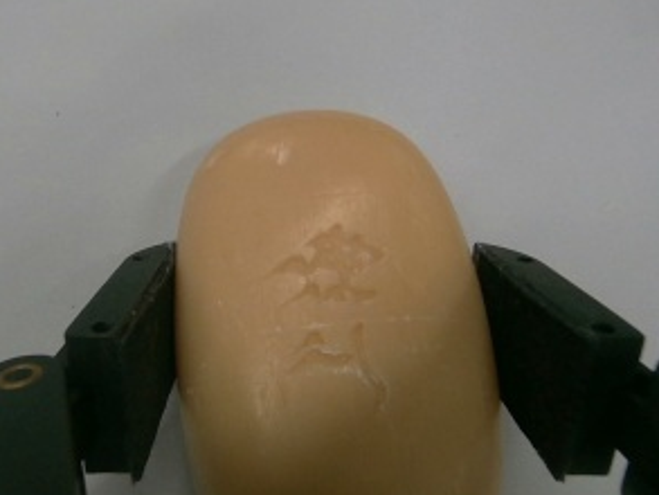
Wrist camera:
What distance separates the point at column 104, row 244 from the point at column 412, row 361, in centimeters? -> 7.5
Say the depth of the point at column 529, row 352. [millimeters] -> 81
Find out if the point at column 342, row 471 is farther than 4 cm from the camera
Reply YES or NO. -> YES.
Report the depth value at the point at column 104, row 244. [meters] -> 0.109
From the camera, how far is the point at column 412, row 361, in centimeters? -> 7.6
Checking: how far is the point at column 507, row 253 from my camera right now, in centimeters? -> 9.5
